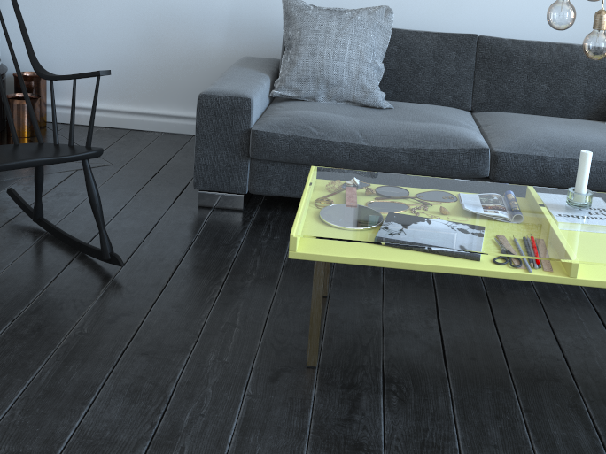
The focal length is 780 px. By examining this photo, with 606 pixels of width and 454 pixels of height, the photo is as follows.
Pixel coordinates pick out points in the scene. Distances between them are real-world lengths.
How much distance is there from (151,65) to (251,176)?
139 cm

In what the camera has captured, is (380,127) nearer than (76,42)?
Yes

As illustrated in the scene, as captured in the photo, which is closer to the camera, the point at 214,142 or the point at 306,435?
the point at 306,435

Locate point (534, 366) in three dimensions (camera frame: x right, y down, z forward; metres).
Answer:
(0.65, 0.39, 2.22)

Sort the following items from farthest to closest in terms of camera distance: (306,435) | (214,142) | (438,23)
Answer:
(438,23)
(214,142)
(306,435)

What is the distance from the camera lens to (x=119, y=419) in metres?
1.90

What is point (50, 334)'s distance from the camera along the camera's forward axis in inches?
87.8

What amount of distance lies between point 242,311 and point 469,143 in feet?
3.90

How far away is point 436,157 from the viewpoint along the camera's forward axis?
9.92 ft

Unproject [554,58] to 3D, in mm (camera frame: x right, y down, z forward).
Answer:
(1200, -797, 3604)

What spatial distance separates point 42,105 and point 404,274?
2412 millimetres

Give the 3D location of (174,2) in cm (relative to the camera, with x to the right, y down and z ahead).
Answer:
(-68, -119, 407)

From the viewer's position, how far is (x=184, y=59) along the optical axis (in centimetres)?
418

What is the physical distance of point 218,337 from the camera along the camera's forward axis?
2267 mm

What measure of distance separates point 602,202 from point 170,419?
1022cm

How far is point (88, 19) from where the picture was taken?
13.6ft

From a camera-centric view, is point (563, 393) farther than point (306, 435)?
Yes

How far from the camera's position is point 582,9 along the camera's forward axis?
153 inches

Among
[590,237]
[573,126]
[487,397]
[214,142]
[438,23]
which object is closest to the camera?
[487,397]

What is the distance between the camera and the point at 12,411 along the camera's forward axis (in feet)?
6.25

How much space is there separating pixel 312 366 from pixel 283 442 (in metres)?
0.33

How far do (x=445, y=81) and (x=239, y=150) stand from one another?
3.75ft

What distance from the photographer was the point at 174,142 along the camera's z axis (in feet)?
13.6
